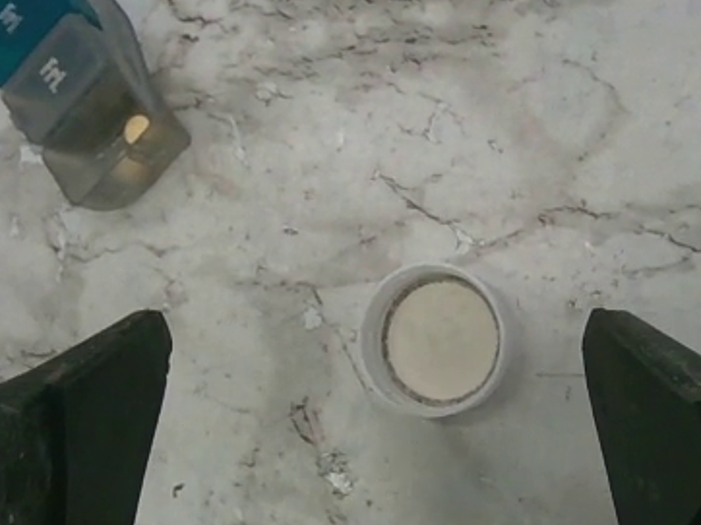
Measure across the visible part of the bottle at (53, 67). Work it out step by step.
Real size ≈ 4.8 cm
Edges: (5, 98), (127, 20)
Size in the image = √((127 − 5)² + (98 − 20)²) = 145 px
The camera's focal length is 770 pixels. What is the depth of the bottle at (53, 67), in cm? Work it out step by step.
Depth = focal length × real size ÷ size in the image = 770 × 4.8 ÷ 145 = 25.5 cm
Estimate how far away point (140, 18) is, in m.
0.264
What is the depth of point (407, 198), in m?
0.216
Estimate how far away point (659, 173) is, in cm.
19.2
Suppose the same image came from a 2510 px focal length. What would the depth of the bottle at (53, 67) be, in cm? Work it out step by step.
Depth = focal length × real size ÷ size in the image = 2510 × 4.8 ÷ 145 = 83.1 cm
